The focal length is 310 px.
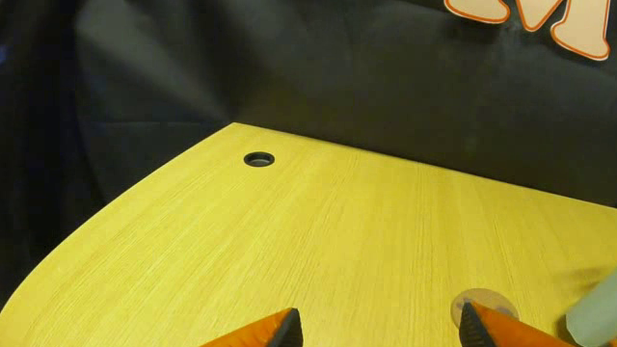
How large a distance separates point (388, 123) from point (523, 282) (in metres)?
0.39

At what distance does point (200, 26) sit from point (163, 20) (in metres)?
0.09

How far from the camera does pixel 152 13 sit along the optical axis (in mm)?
476

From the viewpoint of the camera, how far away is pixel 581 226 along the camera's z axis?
41.5 cm

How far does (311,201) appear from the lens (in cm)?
44.3

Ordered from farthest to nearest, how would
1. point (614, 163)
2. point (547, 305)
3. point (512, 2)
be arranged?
point (614, 163)
point (512, 2)
point (547, 305)

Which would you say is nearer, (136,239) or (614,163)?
(136,239)

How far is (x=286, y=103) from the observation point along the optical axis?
58.1cm

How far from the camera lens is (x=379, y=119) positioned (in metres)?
0.56

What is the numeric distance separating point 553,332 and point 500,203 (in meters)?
0.31

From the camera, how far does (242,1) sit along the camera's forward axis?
472 mm

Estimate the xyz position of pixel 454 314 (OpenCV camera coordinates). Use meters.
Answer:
(0.146, 0.173, 0.268)

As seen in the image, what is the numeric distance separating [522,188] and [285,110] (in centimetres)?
53.3

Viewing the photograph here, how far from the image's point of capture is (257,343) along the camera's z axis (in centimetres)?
10.8

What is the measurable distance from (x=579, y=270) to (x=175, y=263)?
56.1cm

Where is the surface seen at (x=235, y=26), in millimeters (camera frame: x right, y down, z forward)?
(-150, -302, 503)

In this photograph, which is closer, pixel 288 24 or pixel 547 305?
pixel 547 305

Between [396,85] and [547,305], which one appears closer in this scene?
[547,305]

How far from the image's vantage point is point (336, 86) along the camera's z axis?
536mm

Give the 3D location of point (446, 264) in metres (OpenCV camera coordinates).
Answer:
(0.168, 0.131, 0.341)

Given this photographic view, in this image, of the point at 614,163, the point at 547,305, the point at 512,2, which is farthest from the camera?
the point at 614,163

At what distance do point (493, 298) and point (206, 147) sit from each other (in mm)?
534

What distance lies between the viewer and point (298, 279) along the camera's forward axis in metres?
0.31
